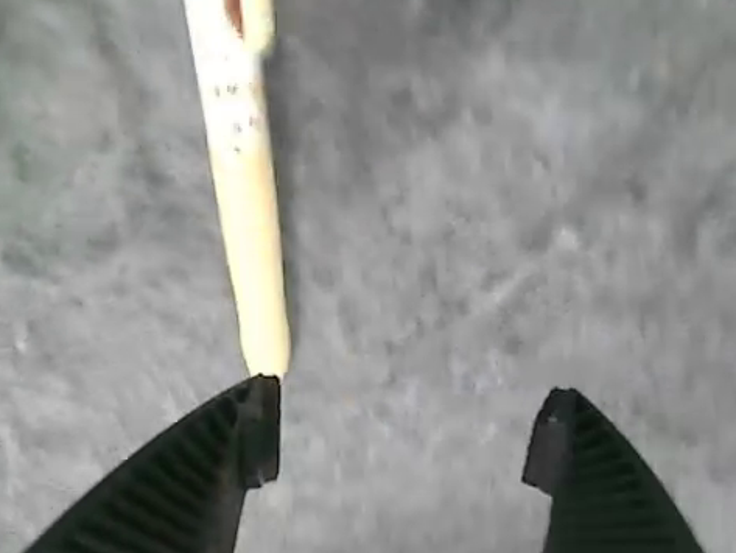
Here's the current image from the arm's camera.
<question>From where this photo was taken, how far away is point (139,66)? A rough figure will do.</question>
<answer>Roughly 12 cm</answer>
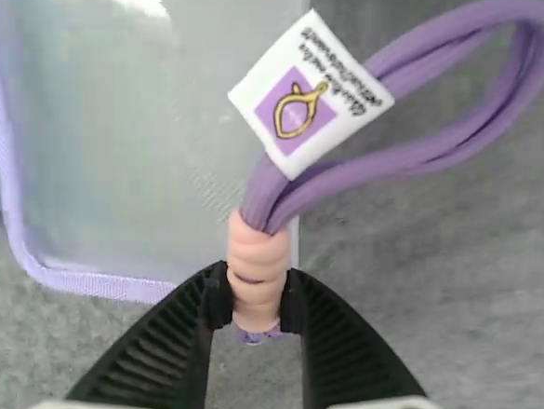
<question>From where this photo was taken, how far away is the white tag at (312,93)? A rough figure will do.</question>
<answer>Roughly 8 cm</answer>
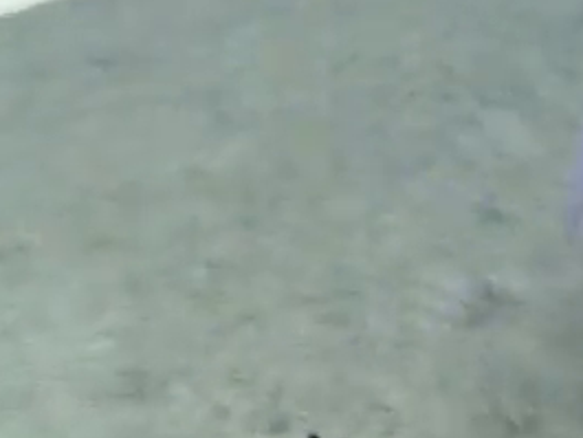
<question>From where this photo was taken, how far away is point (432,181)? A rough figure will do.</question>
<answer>Roughly 41 cm</answer>
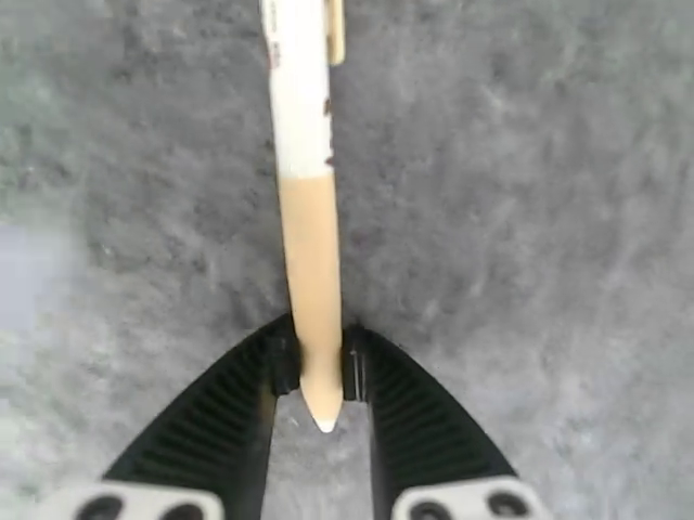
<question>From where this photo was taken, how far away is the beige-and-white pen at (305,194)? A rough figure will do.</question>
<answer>Roughly 10 cm</answer>
